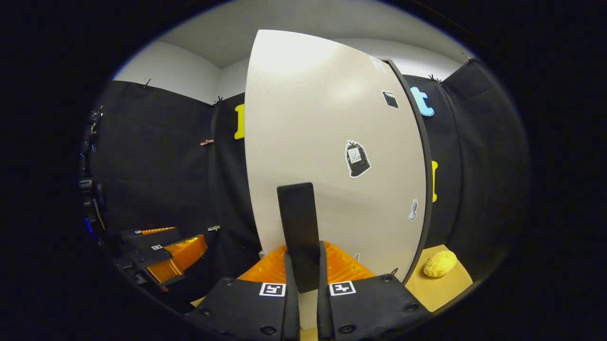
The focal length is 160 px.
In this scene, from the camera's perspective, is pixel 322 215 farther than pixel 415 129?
No

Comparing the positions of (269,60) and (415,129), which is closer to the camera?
(269,60)

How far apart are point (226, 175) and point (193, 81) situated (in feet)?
3.72

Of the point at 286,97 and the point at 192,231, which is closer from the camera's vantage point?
the point at 286,97

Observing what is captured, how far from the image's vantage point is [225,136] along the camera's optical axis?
2.957 feet

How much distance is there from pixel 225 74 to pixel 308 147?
4.562 ft

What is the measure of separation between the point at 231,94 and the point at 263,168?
3.822 feet

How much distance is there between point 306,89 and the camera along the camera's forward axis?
0.15 meters

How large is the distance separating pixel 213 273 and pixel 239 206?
2.786 feet

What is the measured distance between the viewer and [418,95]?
2.067 ft

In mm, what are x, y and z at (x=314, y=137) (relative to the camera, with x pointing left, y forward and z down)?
(-10, 149, -42)

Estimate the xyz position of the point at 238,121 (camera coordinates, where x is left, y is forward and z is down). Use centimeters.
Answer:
(43.3, 89.0, -40.0)

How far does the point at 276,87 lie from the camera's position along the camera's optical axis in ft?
0.46

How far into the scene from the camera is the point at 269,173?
0.14 metres

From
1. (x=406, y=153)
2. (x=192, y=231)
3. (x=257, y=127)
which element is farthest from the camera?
(x=192, y=231)

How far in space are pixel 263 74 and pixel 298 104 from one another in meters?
0.06

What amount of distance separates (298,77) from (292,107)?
0.165 feet

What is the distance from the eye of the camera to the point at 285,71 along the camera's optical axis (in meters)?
0.14

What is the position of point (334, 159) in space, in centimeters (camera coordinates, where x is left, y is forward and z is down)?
(-3.1, 15.3, -1.7)

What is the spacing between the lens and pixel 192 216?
34.12 inches

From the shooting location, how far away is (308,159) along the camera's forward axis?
147 millimetres

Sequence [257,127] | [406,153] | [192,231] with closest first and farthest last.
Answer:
[257,127]
[406,153]
[192,231]

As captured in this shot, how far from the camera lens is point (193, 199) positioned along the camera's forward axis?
0.87m
